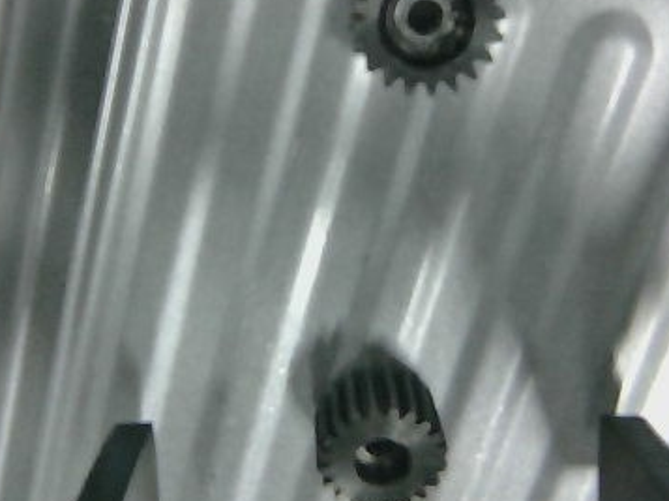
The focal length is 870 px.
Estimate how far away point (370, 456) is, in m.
0.142
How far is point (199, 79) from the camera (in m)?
0.132
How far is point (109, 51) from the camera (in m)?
0.131
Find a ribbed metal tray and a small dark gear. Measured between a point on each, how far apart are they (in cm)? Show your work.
Ribbed metal tray: pixel (645, 216), depth ≈ 13.4 cm
Small dark gear: pixel (428, 14), depth ≈ 12.1 cm
Offset across the image ≈ 4.6 cm
Depth offset = 13.4 − 12.1 = 1.3 cm
Distance = √(offset across the image² + depth offset²) = √(4.6² + 1.3²) = 4.8 cm
